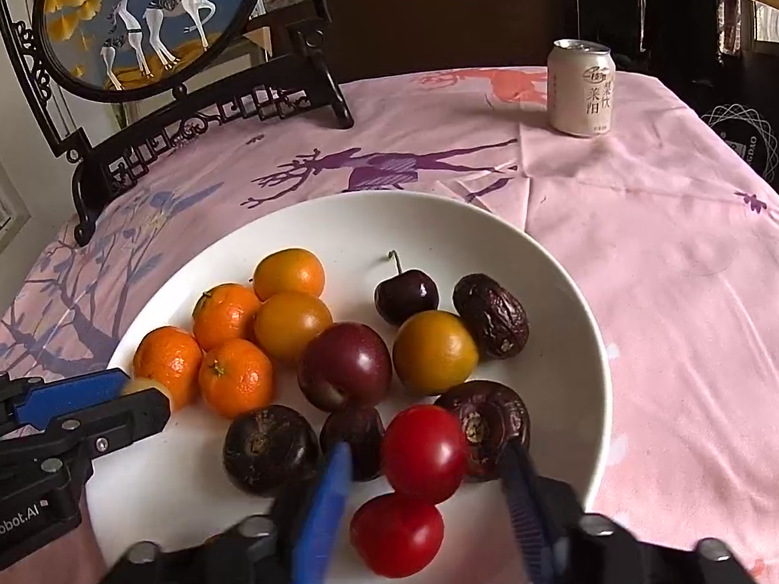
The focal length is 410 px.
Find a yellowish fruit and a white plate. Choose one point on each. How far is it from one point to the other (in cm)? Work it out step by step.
Yellowish fruit: at (435, 352), depth ≈ 15.8 cm
White plate: at (165, 488), depth ≈ 16.4 cm
Offset across the image ≈ 15.0 cm
Depth offset = 16.4 - 15.8 = 0.6 cm
Straight-line distance = √(offset across the image² + depth offset²) = √(15.0² + 0.6²) = 15.0 cm
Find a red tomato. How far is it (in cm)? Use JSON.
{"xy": [394, 530], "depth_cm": 12.1}
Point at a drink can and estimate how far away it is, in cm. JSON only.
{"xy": [580, 66], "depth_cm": 27.8}
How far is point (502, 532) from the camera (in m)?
0.13
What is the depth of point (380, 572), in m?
0.12
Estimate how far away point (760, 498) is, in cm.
12.5
